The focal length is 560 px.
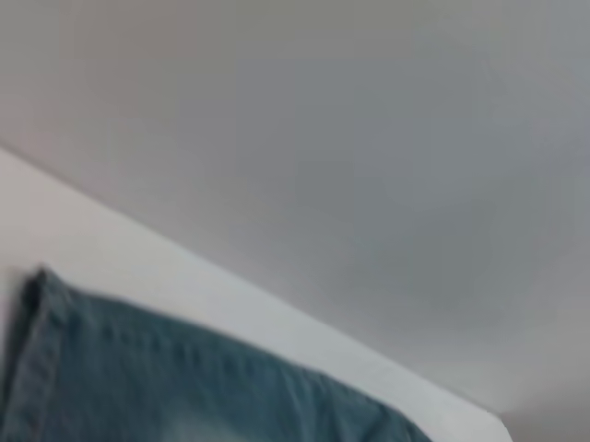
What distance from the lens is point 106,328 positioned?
0.305m

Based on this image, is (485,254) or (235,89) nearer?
(235,89)

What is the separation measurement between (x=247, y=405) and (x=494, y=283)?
0.982 feet

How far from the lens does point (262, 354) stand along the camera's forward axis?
1.334 ft

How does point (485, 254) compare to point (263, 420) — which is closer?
point (263, 420)

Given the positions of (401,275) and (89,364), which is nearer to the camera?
(89,364)

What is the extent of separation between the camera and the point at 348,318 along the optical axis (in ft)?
1.807

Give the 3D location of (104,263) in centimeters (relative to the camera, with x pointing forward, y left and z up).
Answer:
(34.5, 11.3, -2.5)

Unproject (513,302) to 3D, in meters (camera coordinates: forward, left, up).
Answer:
(0.577, -0.228, -0.081)

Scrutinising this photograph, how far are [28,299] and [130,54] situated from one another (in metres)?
0.141

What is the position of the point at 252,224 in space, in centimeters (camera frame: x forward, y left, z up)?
(42.9, 2.8, -0.1)

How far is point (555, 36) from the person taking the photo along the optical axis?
1.081 feet

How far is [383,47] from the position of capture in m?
0.323

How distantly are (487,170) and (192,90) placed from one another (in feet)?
0.736

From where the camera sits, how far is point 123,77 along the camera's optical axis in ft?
1.049

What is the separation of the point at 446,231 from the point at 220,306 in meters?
0.197

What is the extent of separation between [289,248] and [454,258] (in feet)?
0.509

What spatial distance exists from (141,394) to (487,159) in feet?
0.928

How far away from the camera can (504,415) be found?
0.826 meters

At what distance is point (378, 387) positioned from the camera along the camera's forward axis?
560 millimetres

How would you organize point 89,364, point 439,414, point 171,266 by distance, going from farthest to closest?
point 439,414 > point 171,266 > point 89,364

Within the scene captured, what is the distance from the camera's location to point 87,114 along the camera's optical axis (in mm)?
334

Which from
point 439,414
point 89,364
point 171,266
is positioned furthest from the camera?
point 439,414
